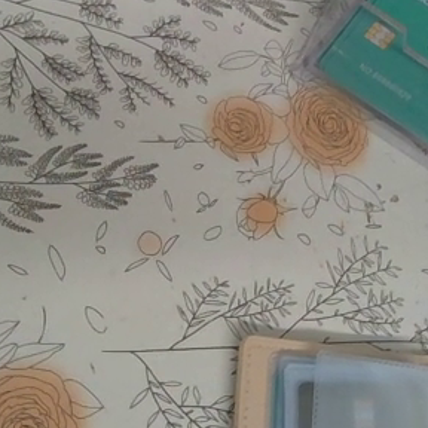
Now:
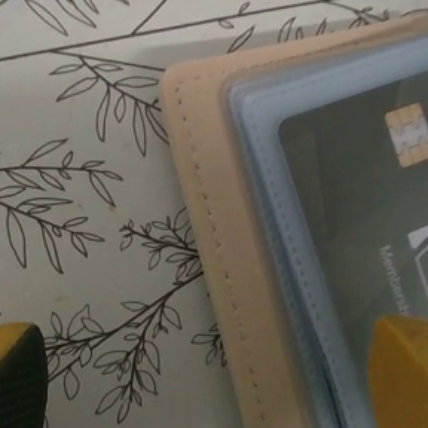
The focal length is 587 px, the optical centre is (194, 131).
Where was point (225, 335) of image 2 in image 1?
out of view
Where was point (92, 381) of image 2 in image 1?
out of view
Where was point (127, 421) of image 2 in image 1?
out of view
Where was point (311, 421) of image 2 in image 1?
out of view
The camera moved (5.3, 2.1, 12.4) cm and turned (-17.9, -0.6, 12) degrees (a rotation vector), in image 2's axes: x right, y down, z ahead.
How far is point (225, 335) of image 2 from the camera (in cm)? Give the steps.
Match in image 1: out of view, so can't triangulate
Depth ≈ 11.0 cm
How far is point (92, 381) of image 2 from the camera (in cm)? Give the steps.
Match in image 1: out of view, so can't triangulate
Depth ≈ 10.7 cm
